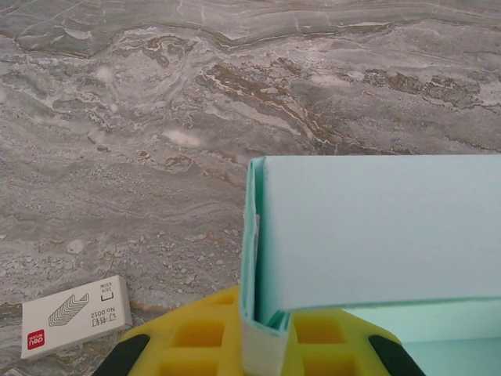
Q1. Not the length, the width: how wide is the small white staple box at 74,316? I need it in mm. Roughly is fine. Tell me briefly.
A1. 31 mm or so.

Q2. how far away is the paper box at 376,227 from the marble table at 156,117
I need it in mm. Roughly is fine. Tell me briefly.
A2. About 248 mm, straight-line.

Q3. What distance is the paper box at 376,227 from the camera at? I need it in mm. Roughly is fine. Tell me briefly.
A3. Roughly 58 mm from the viewpoint.

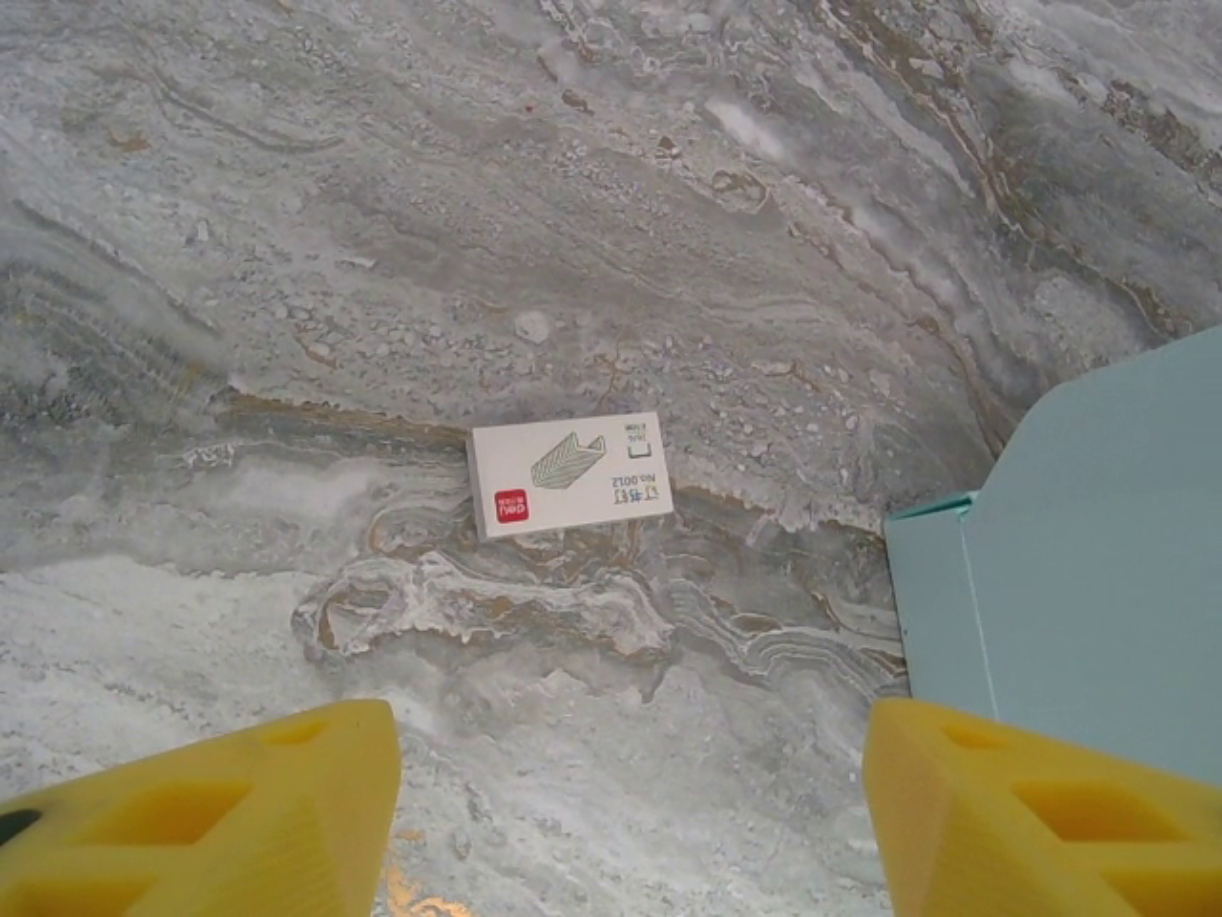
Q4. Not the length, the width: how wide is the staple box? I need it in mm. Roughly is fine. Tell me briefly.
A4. 29 mm or so.

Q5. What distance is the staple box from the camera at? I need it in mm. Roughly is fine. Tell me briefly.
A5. Roughly 209 mm from the viewpoint.

